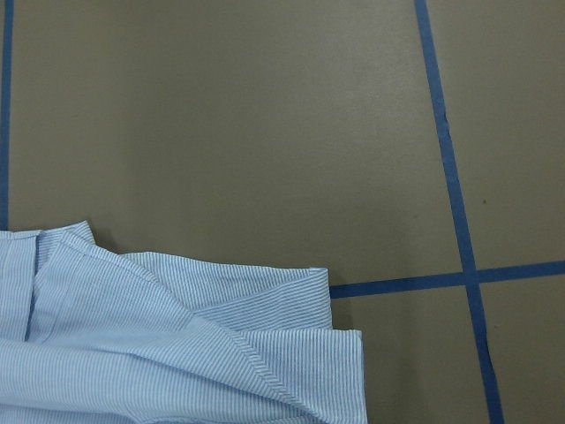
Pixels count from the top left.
Prompt: Which one is more distant from the lens: the spot at 453,269 or the spot at 35,102?
a: the spot at 453,269 b: the spot at 35,102
Response: b

Prompt: Please compute the straight-line distance between the spot at 453,269 and the spot at 397,37.
a: 10 centimeters b: 20 centimeters c: 41 centimeters d: 5 centimeters
Response: b

Prompt: please estimate depth for the spot at 504,401
a: 104 centimeters b: 195 centimeters c: 29 centimeters d: 55 centimeters
Response: c

Prompt: Given 23 centimeters, is the spot at 424,54 nearer the camera than that?
a: Yes b: No
Response: b

Prompt: How far into the scene is the spot at 397,37, counting from the camera?
a: 36 centimeters b: 71 centimeters c: 18 centimeters
Response: a

